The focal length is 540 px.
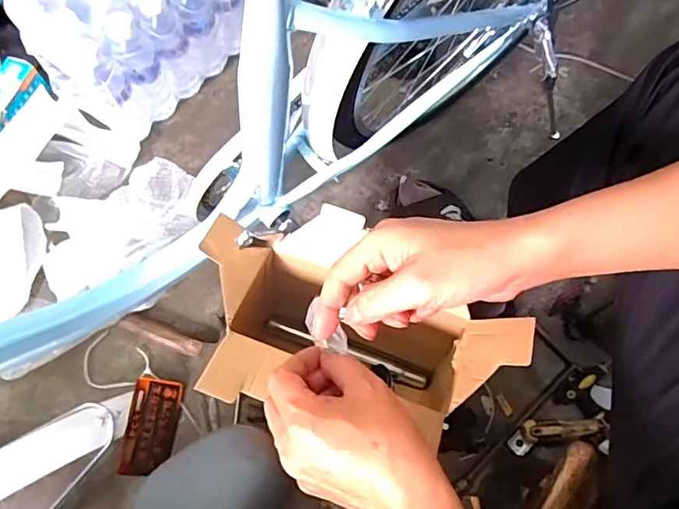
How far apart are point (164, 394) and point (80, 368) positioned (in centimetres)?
14.5

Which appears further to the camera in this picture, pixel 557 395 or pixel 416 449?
pixel 557 395

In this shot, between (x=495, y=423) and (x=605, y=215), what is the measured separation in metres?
0.535

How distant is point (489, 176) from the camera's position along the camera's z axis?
3.055ft

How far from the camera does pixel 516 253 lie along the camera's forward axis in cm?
33.0

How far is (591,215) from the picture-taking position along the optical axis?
1.082 ft

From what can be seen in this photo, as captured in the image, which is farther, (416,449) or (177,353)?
(177,353)

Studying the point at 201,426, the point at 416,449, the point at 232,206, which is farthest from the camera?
the point at 201,426

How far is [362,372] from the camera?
372 mm

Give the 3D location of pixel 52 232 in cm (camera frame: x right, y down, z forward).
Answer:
(-45.4, -3.5, 84.9)

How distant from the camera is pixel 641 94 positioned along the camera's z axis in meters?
0.441

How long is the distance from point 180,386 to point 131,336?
0.115 metres

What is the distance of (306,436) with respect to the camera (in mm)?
338

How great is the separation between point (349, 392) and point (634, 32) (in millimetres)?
1068

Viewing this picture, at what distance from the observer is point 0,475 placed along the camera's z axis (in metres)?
0.658

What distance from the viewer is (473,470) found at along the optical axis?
0.754 m

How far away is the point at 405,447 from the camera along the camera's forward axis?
0.327m

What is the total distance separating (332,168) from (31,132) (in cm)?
53.8

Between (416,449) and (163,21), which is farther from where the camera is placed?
(163,21)

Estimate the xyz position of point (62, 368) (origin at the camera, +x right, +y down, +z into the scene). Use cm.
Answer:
(-41.3, 17.0, 80.0)

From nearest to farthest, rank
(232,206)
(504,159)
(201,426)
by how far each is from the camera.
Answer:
1. (232,206)
2. (201,426)
3. (504,159)

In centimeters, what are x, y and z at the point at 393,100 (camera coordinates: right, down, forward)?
(7.7, -22.2, 77.0)

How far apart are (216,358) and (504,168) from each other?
61.8cm
